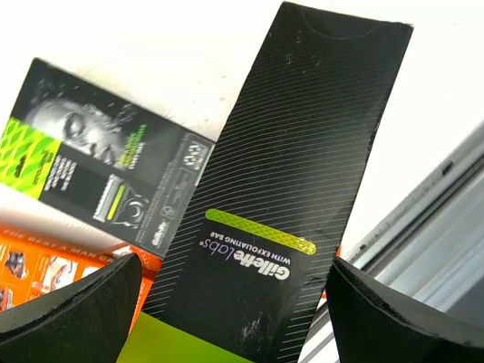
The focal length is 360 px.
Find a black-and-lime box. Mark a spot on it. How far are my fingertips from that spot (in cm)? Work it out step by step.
Where the fingertips would meet: pixel (234, 261), depth ≈ 14.9 cm
Black-and-lime box: pixel (86, 152), depth ≈ 25.8 cm
Forward = object depth - fingertip depth = 25.8 - 14.9 = 10.9 cm
Right of the fingertips ≈ -11.2 cm
Down from the fingertips ≈ -6.7 cm
Total distance = √(forward² + right² + down²) = √(10.9² + (-11.2)² + (-6.7)²) = 17.0 cm
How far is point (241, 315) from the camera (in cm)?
10.9
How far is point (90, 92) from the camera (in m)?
0.254
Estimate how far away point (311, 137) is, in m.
0.126
